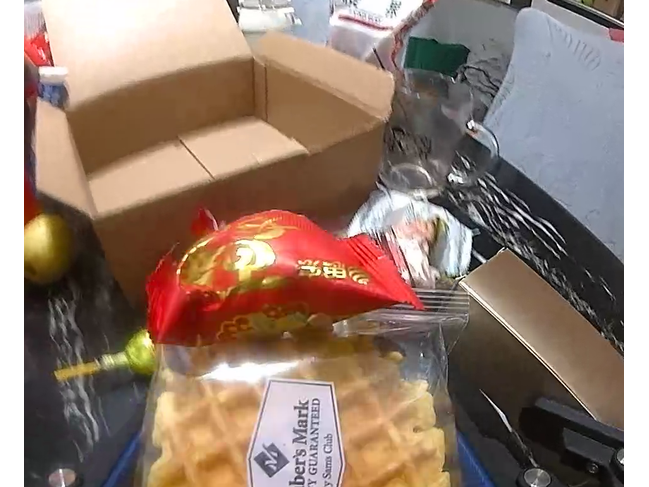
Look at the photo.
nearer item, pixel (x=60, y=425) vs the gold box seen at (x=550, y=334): The gold box seen at (x=550, y=334)
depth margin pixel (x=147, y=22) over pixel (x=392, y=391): 29.2 centimeters
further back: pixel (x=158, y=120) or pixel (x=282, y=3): Pixel (x=282, y=3)
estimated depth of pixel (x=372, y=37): 43.8 centimeters
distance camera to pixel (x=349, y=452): 8.2 centimeters
